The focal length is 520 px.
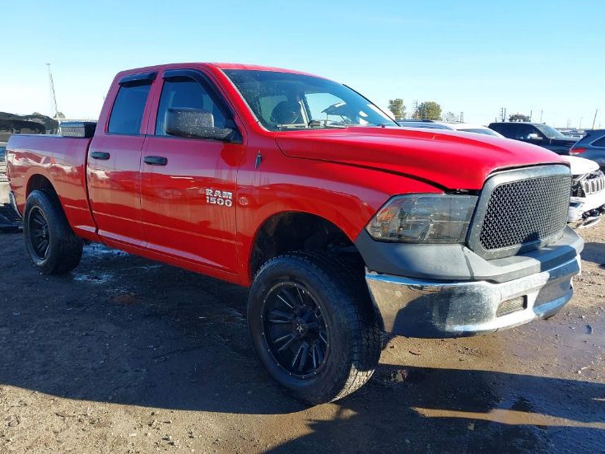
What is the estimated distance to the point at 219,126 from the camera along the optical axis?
12.0 ft

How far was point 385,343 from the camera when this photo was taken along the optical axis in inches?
159

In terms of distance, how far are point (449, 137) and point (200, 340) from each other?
233 cm

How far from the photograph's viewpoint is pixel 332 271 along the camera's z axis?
9.57 ft

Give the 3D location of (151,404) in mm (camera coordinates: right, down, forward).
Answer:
(-902, 1058, 3066)

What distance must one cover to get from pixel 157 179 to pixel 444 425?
2.63 m

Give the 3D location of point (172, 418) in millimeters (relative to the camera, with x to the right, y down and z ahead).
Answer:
(-740, 1086, 2931)

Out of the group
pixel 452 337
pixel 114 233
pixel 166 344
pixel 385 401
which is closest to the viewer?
pixel 452 337

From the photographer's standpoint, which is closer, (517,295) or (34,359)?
(517,295)

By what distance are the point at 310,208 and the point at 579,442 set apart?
6.26ft

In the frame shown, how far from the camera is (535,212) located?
306cm

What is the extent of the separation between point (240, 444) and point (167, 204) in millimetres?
1925

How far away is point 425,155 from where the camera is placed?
277cm

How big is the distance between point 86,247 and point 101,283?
6.66ft

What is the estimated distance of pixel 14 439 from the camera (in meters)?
2.70

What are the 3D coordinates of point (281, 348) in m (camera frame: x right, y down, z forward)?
(-0.13, 0.76, 3.26)

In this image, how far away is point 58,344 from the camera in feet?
12.7

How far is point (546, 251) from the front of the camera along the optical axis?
3116 millimetres

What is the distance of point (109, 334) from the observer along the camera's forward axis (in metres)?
4.07

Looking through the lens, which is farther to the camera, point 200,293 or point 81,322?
point 200,293

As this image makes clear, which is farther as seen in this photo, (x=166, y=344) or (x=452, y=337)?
(x=166, y=344)

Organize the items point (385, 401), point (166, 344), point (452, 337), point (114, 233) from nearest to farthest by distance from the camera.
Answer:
point (452, 337) → point (385, 401) → point (166, 344) → point (114, 233)

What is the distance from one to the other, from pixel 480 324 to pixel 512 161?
0.90 meters
